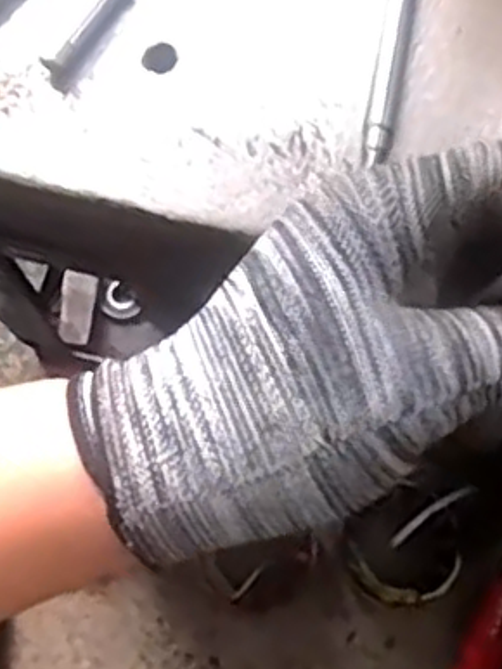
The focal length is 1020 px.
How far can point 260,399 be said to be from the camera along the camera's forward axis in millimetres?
253

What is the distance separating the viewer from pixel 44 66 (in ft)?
1.286

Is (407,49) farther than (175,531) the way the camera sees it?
Yes

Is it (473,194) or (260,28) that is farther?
(260,28)

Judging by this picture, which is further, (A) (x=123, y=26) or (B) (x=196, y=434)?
(A) (x=123, y=26)

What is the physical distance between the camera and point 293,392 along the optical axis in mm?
250

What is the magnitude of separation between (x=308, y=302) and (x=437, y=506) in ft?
1.763

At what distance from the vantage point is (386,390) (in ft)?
0.814

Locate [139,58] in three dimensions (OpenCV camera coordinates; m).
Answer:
(-0.045, -0.110, 0.395)

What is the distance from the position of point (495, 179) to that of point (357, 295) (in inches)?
1.83

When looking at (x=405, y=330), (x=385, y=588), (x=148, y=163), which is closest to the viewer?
(x=405, y=330)

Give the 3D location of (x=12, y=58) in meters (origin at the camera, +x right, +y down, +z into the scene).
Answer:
(-0.096, -0.111, 0.396)

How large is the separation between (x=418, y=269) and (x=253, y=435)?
60 millimetres

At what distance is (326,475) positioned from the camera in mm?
253

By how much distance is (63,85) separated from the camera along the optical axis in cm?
39.2

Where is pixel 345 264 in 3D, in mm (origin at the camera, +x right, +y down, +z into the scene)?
(24, -18, 256)

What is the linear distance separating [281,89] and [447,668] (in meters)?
0.517

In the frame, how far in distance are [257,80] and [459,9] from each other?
0.088 metres

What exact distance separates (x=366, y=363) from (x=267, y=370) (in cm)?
2.4

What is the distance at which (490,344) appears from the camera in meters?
0.259

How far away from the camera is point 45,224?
0.461m

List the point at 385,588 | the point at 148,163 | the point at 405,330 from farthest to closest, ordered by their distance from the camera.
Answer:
the point at 385,588 → the point at 148,163 → the point at 405,330

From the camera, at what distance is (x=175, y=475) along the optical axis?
0.260 metres
